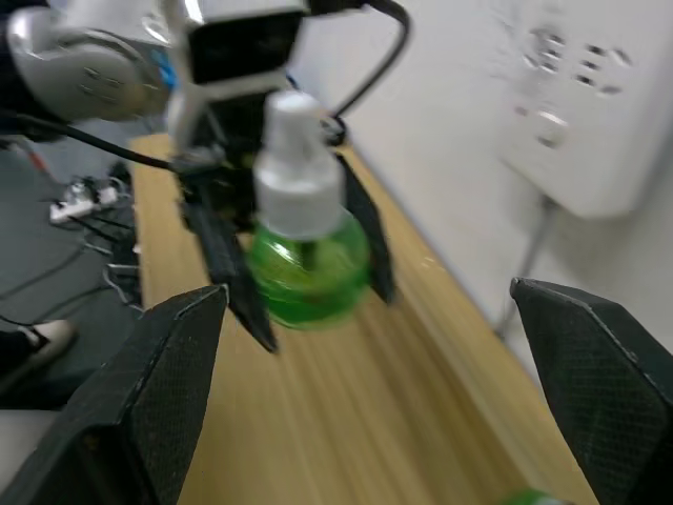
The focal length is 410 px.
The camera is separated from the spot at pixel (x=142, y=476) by 6.1 cm.
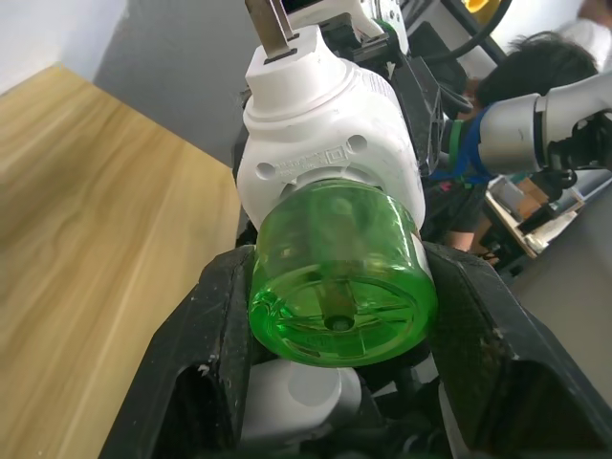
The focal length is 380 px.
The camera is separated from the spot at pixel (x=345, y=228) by 7.9 cm.
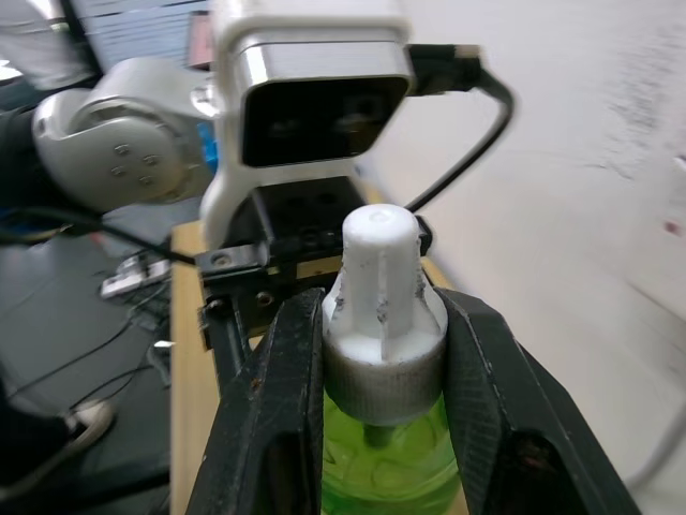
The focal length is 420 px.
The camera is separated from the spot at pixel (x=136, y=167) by 19.0 cm.
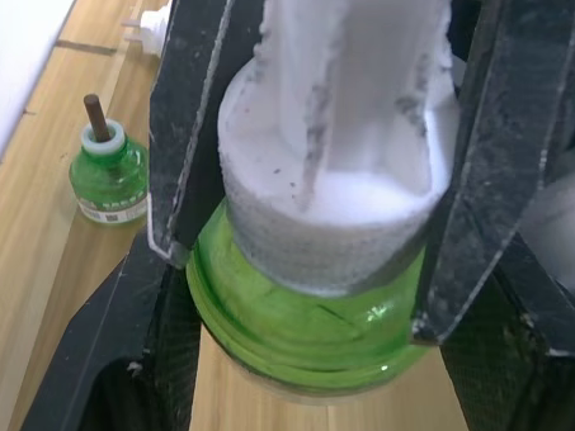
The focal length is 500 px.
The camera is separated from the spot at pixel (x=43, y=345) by 25.8 cm.
